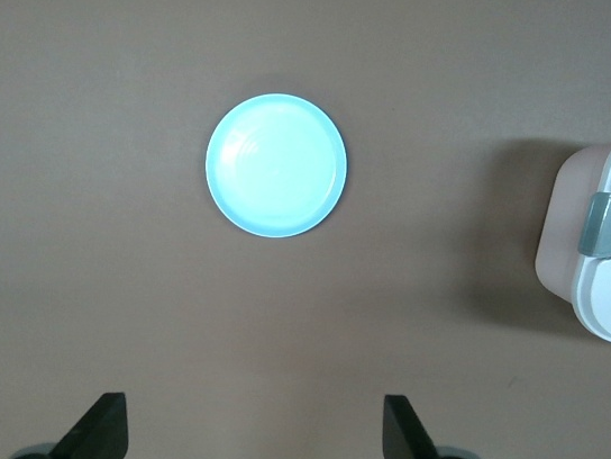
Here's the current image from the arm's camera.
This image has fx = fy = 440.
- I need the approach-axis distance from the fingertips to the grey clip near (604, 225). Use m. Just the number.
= 0.270
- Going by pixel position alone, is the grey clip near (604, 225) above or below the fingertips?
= above
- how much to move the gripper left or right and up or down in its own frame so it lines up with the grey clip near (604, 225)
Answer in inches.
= right 13.0 and up 2.7
